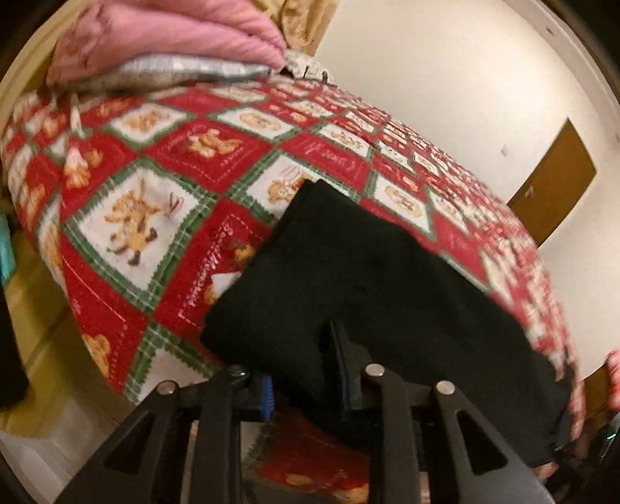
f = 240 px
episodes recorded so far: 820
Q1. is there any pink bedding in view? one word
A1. Yes

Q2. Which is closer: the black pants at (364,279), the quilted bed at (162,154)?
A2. the black pants

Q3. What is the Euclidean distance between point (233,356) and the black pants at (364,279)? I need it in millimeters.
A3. around 83 mm

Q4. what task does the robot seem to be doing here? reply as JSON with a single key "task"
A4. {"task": "handling a black garment at the edge of a bed"}

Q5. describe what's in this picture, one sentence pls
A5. A gripper is at a piece of black clothing draped over the side of a bed with a red and white patterned cover, with folded pink bedding at the far end and a white wall behind.

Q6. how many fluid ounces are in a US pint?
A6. A US pint is 16 US fluid ounces.

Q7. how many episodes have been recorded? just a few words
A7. 820 episodes

